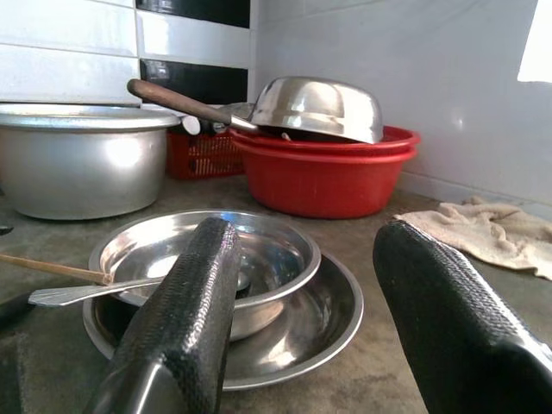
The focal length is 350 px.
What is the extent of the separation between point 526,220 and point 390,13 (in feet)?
1.33

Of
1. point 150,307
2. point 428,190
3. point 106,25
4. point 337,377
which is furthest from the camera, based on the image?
point 106,25

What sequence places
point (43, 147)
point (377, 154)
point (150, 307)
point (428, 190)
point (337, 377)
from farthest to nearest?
point (428, 190)
point (377, 154)
point (43, 147)
point (337, 377)
point (150, 307)

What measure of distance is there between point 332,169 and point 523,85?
0.29 metres

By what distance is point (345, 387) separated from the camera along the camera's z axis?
20.5cm

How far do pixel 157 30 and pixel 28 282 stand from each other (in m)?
0.65

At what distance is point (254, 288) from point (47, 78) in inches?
25.94

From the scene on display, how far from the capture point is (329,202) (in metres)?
0.46

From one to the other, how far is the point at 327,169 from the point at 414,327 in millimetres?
361

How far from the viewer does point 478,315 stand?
0.06 meters

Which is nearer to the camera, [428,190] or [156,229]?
[156,229]

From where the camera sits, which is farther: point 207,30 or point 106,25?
point 207,30

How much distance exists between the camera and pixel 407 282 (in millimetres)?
81

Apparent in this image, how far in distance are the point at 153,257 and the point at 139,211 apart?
0.681 ft

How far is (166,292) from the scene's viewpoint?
65mm

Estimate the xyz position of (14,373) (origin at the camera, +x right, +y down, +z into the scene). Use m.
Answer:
(-0.153, 0.099, 0.204)

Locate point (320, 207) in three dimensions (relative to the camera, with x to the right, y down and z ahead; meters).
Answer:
(0.058, 0.005, 0.463)

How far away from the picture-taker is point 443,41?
54.6 cm

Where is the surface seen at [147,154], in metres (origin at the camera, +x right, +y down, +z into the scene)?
(-0.159, -0.060, 0.434)

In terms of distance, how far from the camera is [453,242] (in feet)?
1.37

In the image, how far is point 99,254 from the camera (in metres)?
0.23

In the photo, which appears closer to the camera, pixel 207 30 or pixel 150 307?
pixel 150 307

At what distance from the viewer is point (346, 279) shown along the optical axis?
0.26 metres
